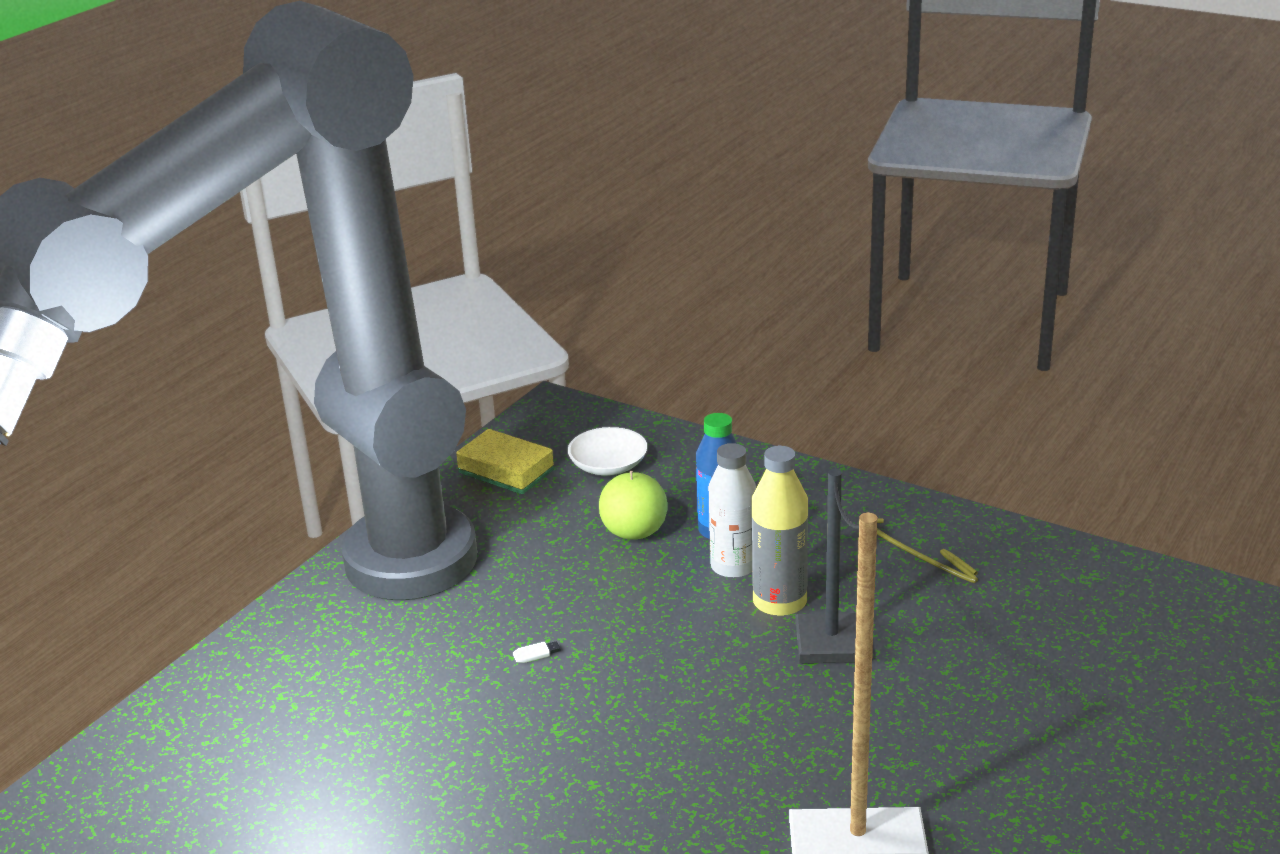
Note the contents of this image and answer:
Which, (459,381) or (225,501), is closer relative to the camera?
(459,381)

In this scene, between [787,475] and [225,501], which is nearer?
[787,475]

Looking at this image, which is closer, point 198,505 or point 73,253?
point 73,253

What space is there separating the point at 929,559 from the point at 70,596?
6.277 ft

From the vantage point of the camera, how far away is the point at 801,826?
140.2 centimetres

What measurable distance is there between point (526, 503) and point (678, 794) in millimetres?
506

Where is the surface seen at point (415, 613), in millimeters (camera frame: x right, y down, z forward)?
(-234, 194, 1708)

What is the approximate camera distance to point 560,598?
1.719 m

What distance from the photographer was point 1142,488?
3214 mm

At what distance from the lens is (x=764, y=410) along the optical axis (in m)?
3.535

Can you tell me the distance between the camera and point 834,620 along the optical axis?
1613 mm

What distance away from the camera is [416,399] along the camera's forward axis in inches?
64.10

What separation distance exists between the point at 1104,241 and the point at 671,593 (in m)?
2.797

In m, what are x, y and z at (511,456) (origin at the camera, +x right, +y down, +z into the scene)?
(-0.150, 0.034, 1.909)

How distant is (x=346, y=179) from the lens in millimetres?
1506

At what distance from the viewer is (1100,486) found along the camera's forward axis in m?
3.226

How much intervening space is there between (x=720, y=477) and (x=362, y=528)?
401 millimetres

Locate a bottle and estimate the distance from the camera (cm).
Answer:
[731, 513], 169.6 cm
